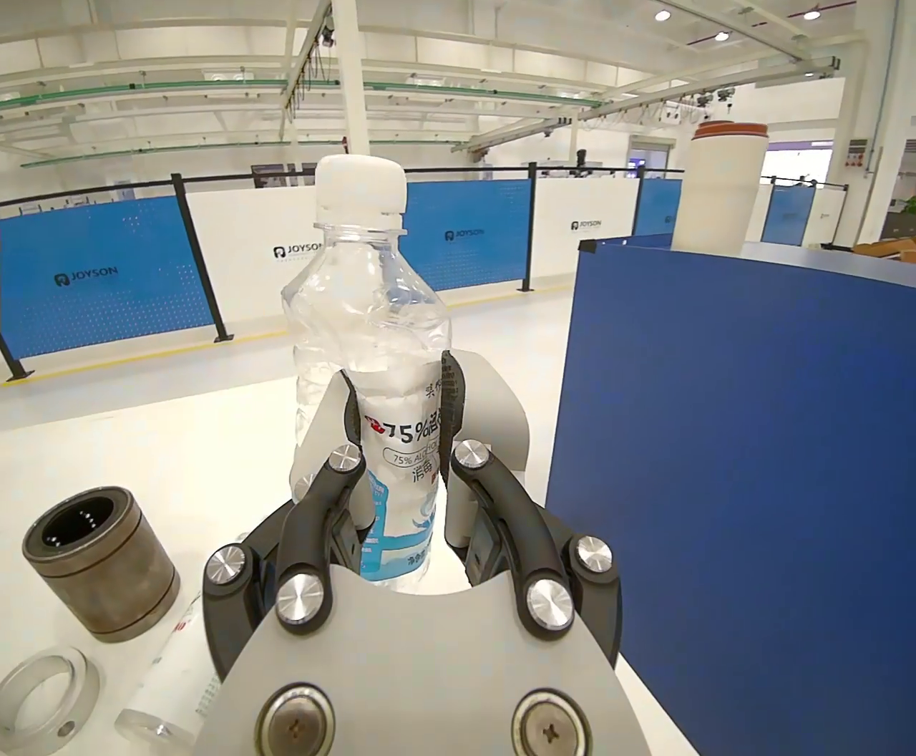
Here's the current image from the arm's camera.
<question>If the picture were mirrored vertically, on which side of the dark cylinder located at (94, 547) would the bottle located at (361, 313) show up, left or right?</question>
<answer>Right</answer>
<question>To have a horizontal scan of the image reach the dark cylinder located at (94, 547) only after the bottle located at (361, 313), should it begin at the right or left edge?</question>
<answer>Right</answer>
